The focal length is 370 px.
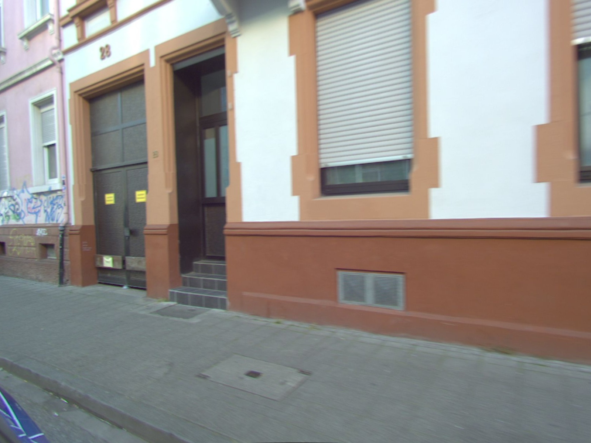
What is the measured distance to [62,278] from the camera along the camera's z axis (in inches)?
298

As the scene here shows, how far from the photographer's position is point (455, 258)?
3.57 metres

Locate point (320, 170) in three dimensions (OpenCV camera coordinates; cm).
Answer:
(31, -62, 458)

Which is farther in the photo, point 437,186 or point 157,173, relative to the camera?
point 157,173

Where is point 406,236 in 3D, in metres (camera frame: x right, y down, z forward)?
(1.15, 0.15, 3.78)

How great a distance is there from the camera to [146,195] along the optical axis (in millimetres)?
6670

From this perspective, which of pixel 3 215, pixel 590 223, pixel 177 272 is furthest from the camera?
pixel 3 215

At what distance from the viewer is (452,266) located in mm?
3567

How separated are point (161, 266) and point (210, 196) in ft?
4.65

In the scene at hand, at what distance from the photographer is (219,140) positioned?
6.18 meters

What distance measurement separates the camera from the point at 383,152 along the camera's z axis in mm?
4174

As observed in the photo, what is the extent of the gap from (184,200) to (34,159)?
4830mm

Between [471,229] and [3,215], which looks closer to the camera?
[471,229]

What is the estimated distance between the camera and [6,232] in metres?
9.21

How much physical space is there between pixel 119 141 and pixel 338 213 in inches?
189

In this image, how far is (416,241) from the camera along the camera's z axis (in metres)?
3.75

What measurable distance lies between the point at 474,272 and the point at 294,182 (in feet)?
7.42

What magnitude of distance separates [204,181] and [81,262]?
321 cm

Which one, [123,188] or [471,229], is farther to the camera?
[123,188]

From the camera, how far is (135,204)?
6.77m

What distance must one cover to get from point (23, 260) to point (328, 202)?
8115 mm

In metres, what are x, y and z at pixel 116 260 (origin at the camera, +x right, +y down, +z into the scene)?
(-3.40, 0.72, 7.06)

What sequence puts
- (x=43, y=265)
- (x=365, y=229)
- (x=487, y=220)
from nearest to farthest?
(x=487, y=220), (x=365, y=229), (x=43, y=265)
